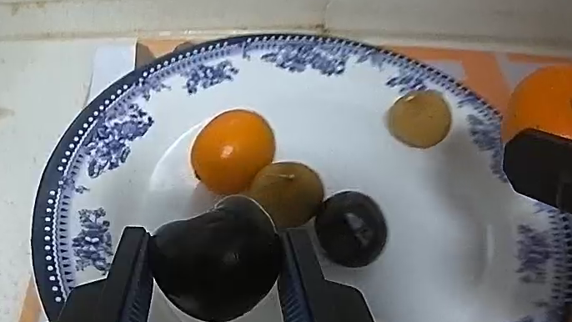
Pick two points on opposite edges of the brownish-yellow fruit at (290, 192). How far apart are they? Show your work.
Actual span: about 2.5 cm
Opposite edges: (265, 167), (314, 216)
Apparent span = sqrt((314 - 265)^2 + (216 - 167)^2) = 69 px
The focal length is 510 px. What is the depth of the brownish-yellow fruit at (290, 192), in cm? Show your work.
Distance = focal length * actual span / apparent span = 510 * 2.5 / 69 = 18.5 cm
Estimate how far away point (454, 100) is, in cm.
23.7
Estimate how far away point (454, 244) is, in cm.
18.3
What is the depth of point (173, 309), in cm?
16.4
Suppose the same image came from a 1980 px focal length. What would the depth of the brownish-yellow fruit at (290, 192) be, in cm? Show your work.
Distance = focal length * actual span / apparent span = 1980 * 2.5 / 69 = 71.7 cm
